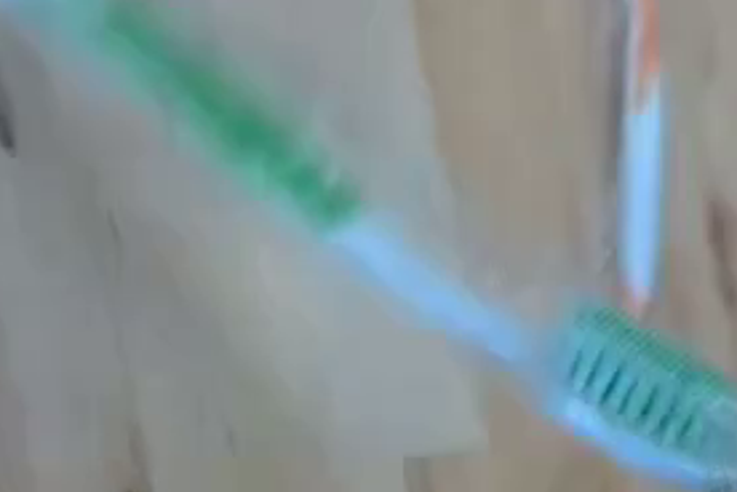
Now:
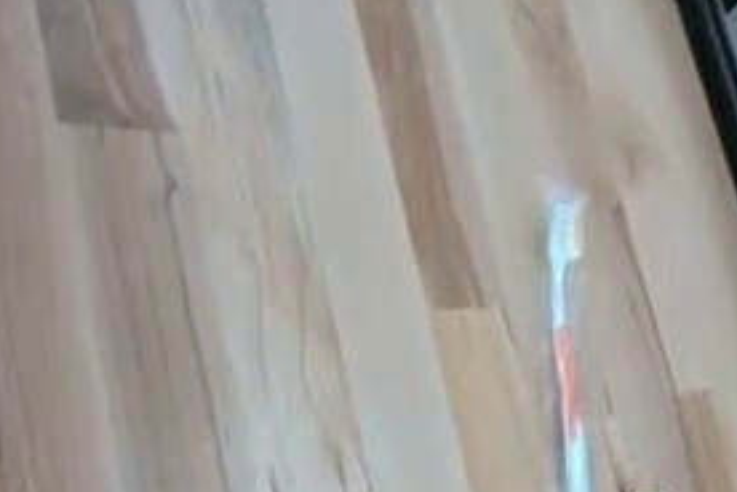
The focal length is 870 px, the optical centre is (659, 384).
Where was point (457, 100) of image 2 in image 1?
out of view
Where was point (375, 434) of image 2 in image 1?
[247, 27]
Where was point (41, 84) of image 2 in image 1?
out of view
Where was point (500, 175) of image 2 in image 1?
out of view
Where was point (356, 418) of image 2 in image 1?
out of view
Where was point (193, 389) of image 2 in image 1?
out of view
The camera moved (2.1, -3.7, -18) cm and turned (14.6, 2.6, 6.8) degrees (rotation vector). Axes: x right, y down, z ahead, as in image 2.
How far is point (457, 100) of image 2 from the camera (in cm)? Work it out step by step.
In image 1: out of view, so can't triangulate
Depth ≈ 44.3 cm
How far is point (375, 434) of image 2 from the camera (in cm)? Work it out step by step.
In image 1: (247, 27)
Lens distortion: small
With the camera's turn undone = (247, 27) rotated by (-14.6, -2.6, -6.8) degrees = (199, 311)
Shift in x = 199 − 375 = -176 px
Pixels from centre = 199 − 659 = -460 px
Depth = (focal length × move right − pixels from centre × move ahead) ÷ shift = (870 × 2.1 − (-460) × (-18)) ÷ (-176) = (1827 − 8280) ÷ (-176) = -6453 ÷ (-176) = 36.7 cm
